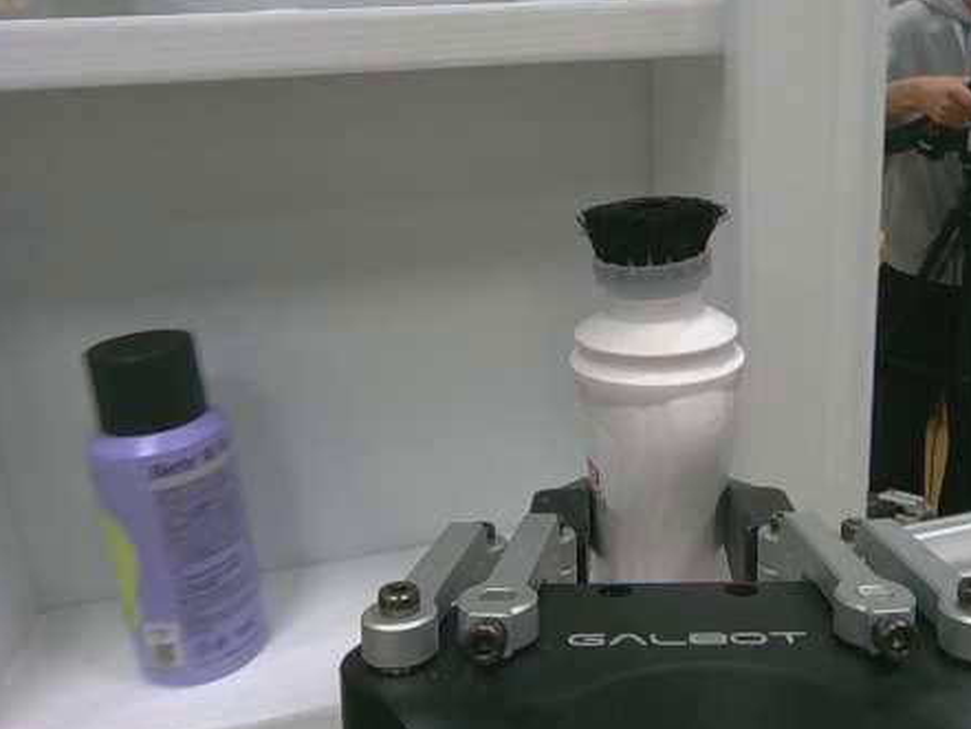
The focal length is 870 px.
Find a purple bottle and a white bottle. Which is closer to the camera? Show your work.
Purple bottle: at (175, 507), depth ≈ 28.5 cm
White bottle: at (655, 399), depth ≈ 19.0 cm
Comparison: 19.0 < 28.5
Closer to the camera: white bottle
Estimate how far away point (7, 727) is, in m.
0.29
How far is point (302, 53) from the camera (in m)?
0.23
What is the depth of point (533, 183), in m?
0.35
